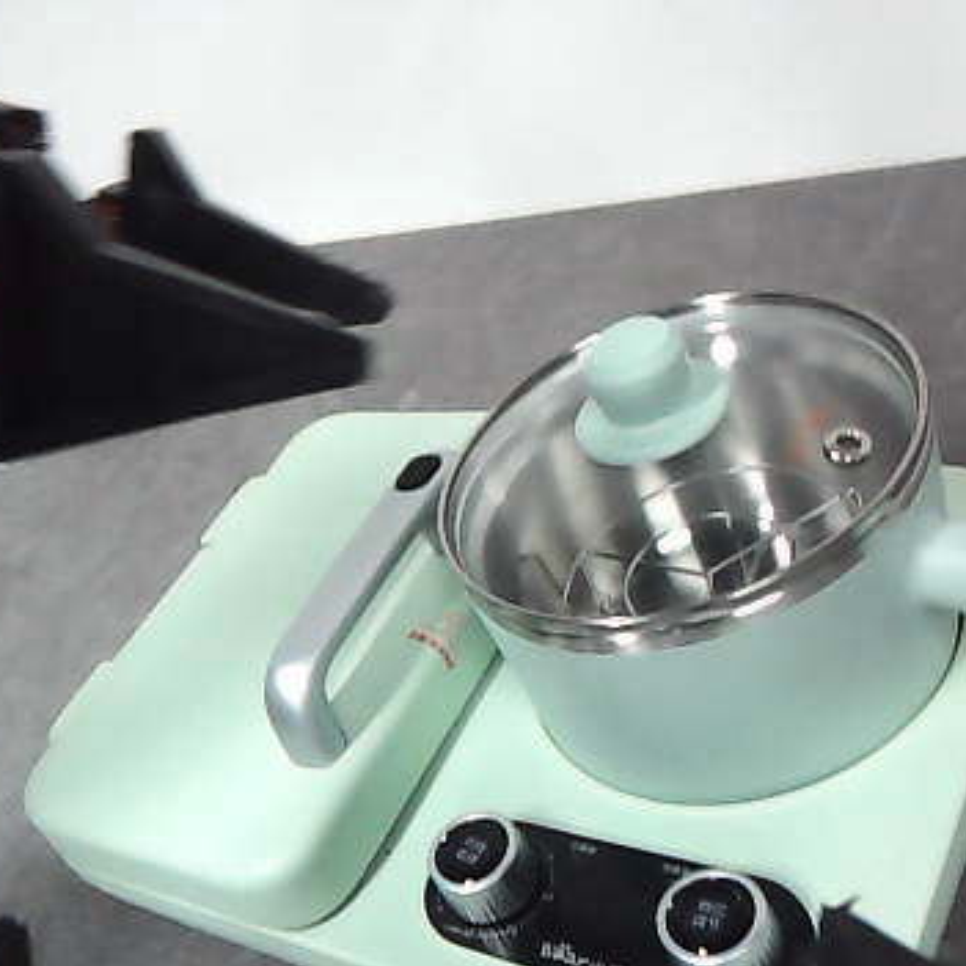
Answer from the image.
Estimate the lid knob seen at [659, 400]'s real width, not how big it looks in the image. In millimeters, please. 42 mm
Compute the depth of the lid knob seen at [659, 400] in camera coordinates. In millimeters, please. 370 mm
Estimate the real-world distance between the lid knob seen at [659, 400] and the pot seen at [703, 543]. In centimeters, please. 5.4 cm
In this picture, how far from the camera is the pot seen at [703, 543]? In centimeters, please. 40.0 cm
